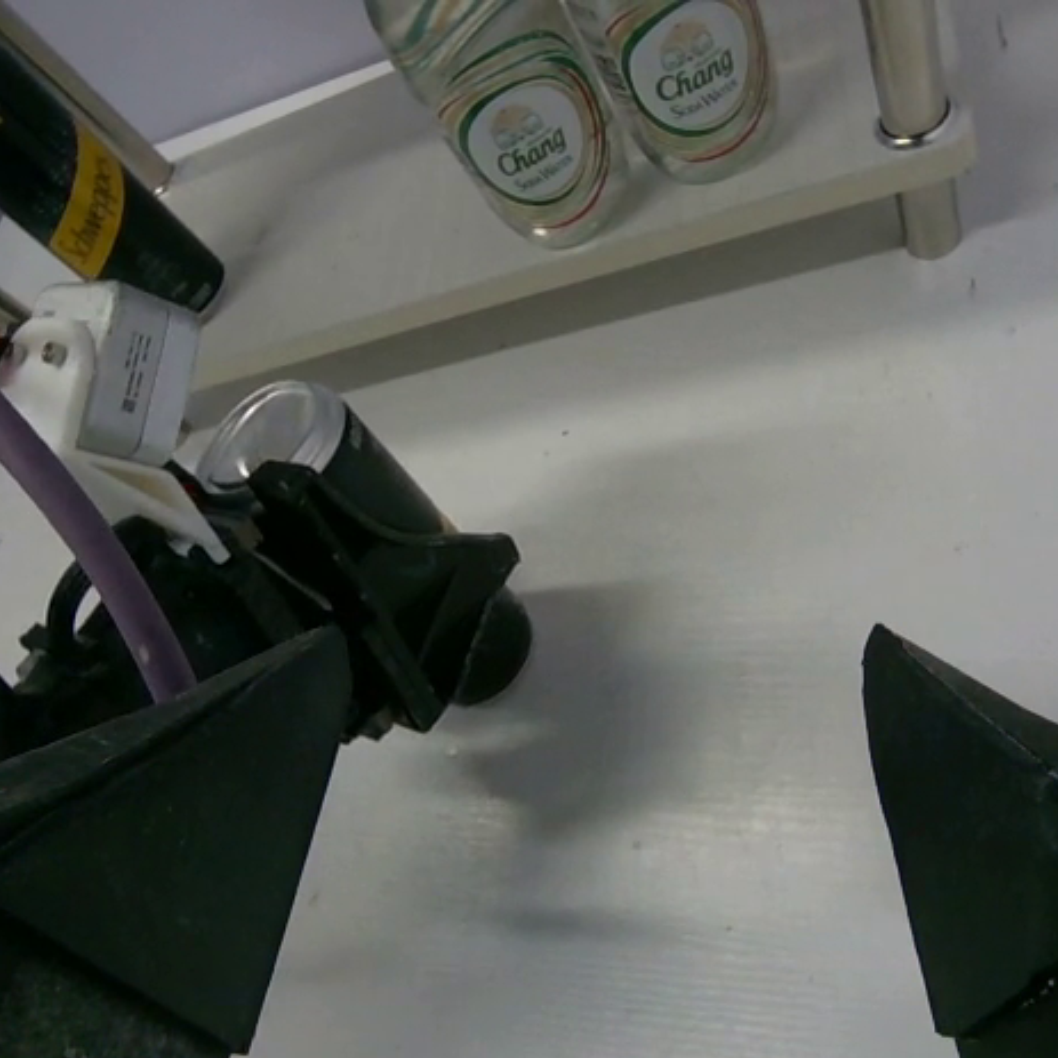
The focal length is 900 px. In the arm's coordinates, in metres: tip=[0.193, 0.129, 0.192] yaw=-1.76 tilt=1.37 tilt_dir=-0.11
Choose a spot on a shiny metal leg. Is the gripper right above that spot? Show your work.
Shiny metal leg: at (926, 206)
Where the gripper would land: (843, 838)
Error right in the picture ≈ 0.067 m
Error up in the picture ≈ 0.243 m
Picture right, in the arm's axes = (cos(yaw), sin(yaw)) = (cos(-1.76), sin(-1.76)) = (-0.188, -0.982)
Picture up, in the arm's axes = (-sin(yaw), cos(yaw)) = (0.982, -0.188)
Move = error right × picture right + error up × picture up = 0.067 × (-0.188, -0.982) + 0.243 × (0.982, -0.188) = (0.226, -0.111) m
Goal = tip + move = (0.193, 0.129) + (0.226, -0.111) = (0.419, 0.018) m
Length of the move = √(0.226² + (-0.111)²) = 0.252 m
Lined up (within 0.02 m)? 0.252 ≥ 0.02, so no
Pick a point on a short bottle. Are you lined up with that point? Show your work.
Short bottle: at (501, 67)
Where the gripper would land: (843, 838)
Error right in the picture ≈ -0.063 m
Error up in the picture ≈ 0.244 m
Picture right, in the arm's axes = (cos(yaw), sin(yaw)) = (cos(-1.76), sin(-1.76)) = (-0.188, -0.982)
Picture up, in the arm's axes = (-sin(yaw), cos(yaw)) = (0.982, -0.188)
Move = error right × picture right + error up × picture up = -0.063 × (-0.188, -0.982) + 0.244 × (0.982, -0.188) = (0.251, 0.016) m
Goal = tip + move = (0.193, 0.129) + (0.251, 0.016) = (0.444, 0.145) m
Length of the move = √(0.251² + 0.016²) = 0.252 m
Lined up (within 0.02 m)? 0.252 ≥ 0.02, so no
